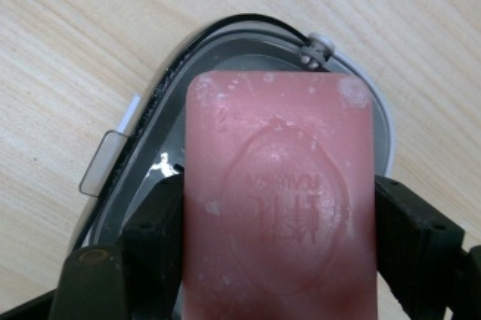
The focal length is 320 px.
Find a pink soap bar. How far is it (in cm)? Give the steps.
Pixel: (279, 269)
Opposite edges: (185, 212), (374, 212)
Size in the image = 374 - 185 = 189 px
Physical size: about 4.8 cm
Distance from the camera = focal length * physical size / size in the image = 320 * 4.8 / 189 = 8.1 cm
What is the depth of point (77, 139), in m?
0.146
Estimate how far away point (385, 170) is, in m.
0.165
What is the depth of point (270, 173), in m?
0.077
